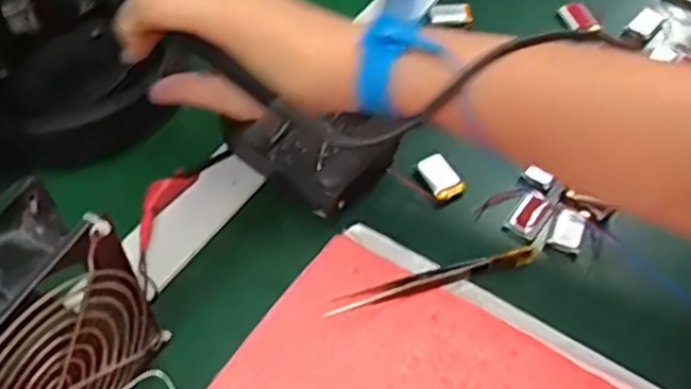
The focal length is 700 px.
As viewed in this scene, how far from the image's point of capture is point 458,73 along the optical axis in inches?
13.03

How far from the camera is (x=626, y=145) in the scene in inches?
12.52

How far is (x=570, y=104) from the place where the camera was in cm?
32.6

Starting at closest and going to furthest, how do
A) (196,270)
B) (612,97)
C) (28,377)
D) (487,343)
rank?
(28,377) < (612,97) < (487,343) < (196,270)

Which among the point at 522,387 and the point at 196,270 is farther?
the point at 196,270

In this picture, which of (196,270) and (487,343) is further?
(196,270)

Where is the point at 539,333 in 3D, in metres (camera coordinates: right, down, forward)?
(0.102, 0.073, 0.369)

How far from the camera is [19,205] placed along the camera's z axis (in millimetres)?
287

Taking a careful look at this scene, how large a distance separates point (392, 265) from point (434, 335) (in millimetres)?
46

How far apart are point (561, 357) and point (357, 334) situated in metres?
0.105

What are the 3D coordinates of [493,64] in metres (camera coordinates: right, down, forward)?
(0.070, -0.062, 0.333)

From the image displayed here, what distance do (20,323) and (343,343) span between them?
6.28 inches

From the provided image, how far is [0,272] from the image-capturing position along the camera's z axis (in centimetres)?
26.3

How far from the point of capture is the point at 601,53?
32.9 centimetres

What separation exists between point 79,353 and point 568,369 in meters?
0.233

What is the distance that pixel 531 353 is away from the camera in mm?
359

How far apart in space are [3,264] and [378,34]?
19.5 centimetres

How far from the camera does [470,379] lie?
351mm

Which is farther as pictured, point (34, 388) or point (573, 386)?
point (573, 386)

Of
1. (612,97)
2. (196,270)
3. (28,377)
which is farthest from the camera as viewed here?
(196,270)

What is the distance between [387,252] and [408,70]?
11.0cm

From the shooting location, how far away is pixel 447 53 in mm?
333

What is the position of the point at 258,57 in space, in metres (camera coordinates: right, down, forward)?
(-0.043, -0.068, 0.350)
